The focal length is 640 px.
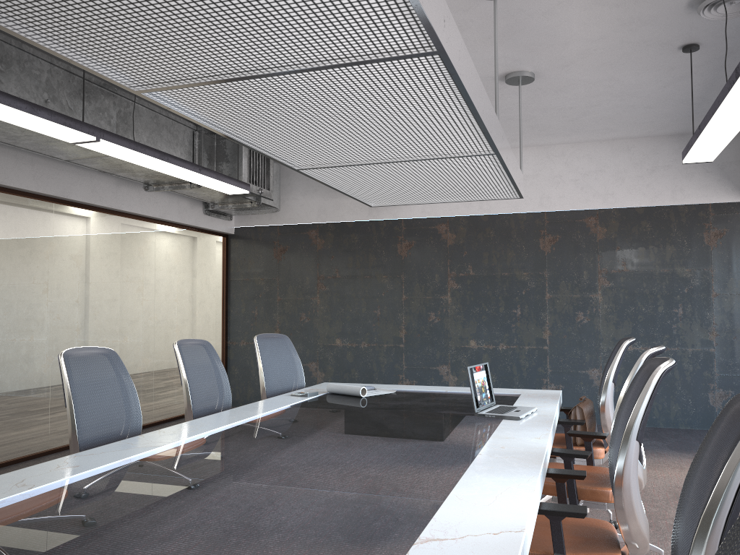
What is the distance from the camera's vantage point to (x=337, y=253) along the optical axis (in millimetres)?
8630

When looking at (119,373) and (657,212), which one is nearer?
(119,373)

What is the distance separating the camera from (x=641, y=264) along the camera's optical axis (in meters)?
7.44

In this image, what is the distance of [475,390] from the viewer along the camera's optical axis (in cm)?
367

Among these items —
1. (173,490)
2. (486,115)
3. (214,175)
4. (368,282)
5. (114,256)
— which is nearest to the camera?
(173,490)

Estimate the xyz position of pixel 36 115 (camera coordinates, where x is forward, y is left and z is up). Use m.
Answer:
(3.67, 1.91, 0.93)

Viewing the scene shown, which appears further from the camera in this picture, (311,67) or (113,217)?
(113,217)

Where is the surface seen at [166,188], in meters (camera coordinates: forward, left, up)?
(6.70, 2.13, 0.92)

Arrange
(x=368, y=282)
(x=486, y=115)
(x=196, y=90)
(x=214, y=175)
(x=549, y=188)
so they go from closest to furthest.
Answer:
(x=196, y=90) < (x=486, y=115) < (x=214, y=175) < (x=549, y=188) < (x=368, y=282)

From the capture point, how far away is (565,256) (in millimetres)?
7707

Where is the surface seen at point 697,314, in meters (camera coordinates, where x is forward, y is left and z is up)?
(7.22, -3.69, -0.42)

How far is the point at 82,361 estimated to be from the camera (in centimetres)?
326

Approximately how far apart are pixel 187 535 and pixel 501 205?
6785 millimetres

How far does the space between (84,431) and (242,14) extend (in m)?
2.15

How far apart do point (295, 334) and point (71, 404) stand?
5.70 meters

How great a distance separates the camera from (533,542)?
2465 mm

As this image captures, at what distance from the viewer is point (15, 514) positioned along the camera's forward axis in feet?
6.28

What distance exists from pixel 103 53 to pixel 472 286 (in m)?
6.16

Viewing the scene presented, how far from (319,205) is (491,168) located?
4.65 metres

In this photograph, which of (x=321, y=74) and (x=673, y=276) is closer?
(x=321, y=74)

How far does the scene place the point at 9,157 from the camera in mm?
5559

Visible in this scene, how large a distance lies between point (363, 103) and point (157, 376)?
5.63 m

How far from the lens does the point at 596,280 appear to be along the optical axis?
7579mm
